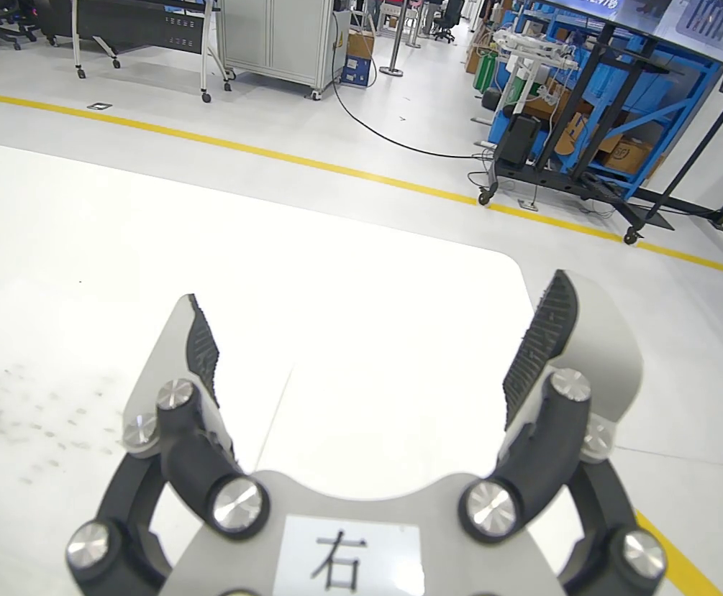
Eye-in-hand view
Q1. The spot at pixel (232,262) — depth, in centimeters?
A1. 40.1 centimeters.

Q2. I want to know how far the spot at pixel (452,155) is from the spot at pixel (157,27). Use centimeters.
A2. 253.3 centimeters.

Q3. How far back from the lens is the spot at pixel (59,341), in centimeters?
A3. 29.5 centimeters.

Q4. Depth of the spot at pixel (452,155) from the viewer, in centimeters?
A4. 267.2 centimeters.

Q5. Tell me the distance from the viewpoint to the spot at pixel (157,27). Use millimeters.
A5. 2364 millimeters.

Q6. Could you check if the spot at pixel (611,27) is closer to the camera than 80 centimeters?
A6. No.

